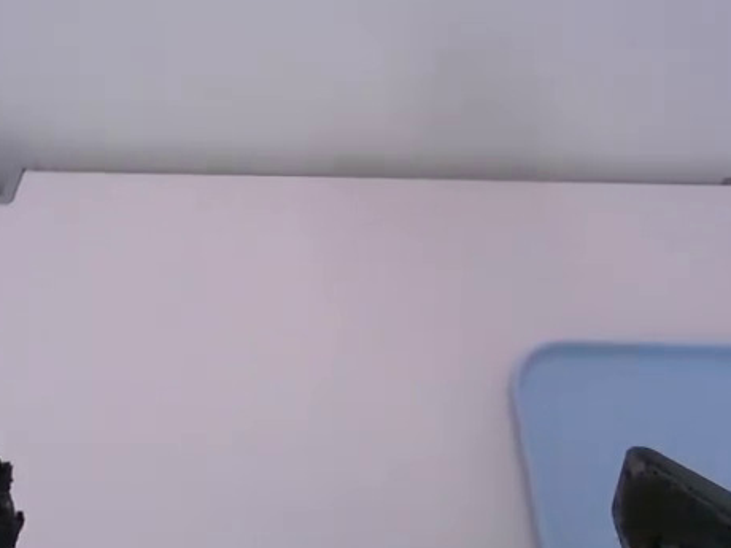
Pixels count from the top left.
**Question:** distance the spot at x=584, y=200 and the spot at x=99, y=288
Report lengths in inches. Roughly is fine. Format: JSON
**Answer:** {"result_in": 13}

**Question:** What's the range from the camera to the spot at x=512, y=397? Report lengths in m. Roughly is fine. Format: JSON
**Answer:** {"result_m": 0.36}

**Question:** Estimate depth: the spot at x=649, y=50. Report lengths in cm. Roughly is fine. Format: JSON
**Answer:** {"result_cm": 41}

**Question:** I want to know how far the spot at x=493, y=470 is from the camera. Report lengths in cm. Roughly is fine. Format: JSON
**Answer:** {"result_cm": 34}

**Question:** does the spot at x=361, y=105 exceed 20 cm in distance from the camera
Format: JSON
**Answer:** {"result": true}

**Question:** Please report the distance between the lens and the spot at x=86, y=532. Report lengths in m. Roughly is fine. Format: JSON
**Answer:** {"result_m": 0.30}

